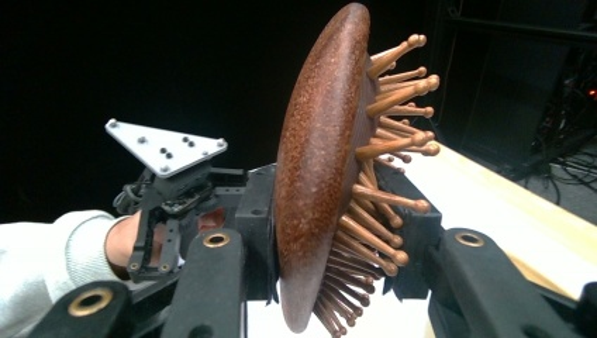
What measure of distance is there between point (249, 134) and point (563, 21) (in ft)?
4.031

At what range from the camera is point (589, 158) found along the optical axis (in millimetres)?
1590

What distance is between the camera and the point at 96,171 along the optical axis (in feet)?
2.956

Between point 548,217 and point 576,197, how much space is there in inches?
52.10

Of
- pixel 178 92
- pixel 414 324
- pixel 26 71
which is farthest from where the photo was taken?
pixel 178 92

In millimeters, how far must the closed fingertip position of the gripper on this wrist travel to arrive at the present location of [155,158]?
169

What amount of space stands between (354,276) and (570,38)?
116.5 cm

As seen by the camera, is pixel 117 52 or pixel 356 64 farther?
pixel 117 52

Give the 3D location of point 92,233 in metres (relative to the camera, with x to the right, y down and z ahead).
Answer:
(-0.220, 0.068, 0.325)

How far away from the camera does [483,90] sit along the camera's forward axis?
135.1cm

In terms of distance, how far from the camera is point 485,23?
1072mm

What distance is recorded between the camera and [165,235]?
255 millimetres

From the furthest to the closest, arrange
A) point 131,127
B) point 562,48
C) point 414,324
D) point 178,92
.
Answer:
1. point 562,48
2. point 178,92
3. point 414,324
4. point 131,127

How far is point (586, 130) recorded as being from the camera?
1.554 m

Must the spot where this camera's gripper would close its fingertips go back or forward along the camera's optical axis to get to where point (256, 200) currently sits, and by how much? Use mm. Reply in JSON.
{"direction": "back", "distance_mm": 29}

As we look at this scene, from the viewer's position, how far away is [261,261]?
0.077 metres

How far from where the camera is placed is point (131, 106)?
861 mm

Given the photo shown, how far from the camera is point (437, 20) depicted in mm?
1198

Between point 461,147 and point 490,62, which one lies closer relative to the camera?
point 490,62

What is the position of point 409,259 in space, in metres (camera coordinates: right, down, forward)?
(0.029, 0.023, 0.079)

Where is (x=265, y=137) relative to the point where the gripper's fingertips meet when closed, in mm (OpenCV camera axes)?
(-128, -130, 1034)

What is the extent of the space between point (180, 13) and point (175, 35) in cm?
6.0

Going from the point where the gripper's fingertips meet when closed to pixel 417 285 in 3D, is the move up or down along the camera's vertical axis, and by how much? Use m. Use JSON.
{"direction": "down", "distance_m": 0.023}

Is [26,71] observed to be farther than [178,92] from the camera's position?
No

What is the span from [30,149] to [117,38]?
373 mm

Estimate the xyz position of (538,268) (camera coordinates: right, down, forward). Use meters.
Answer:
(0.281, 0.114, 0.352)

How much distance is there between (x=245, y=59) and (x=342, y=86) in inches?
38.18
